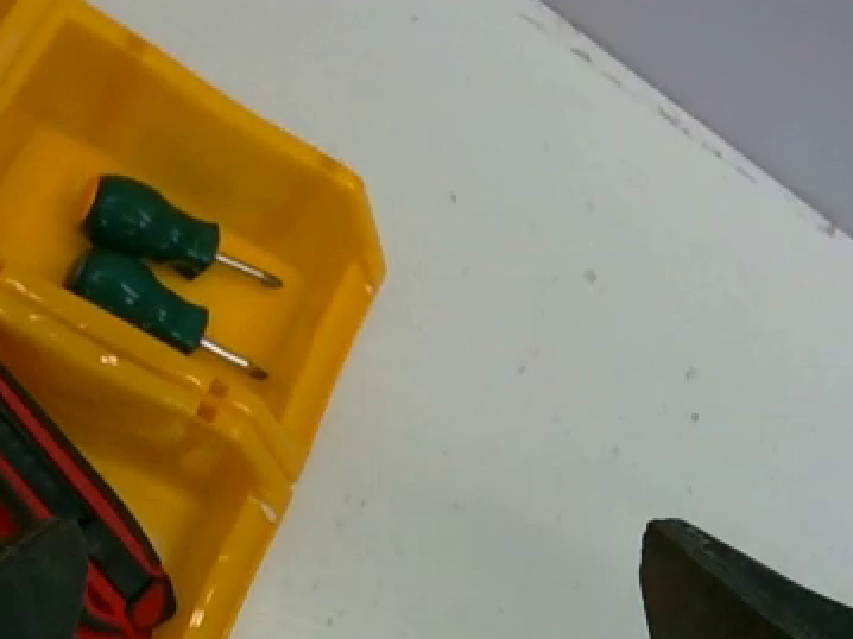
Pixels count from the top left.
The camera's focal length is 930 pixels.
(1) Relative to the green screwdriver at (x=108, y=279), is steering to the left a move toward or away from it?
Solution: Toward
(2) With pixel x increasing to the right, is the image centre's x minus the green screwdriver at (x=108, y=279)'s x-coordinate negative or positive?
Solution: Positive
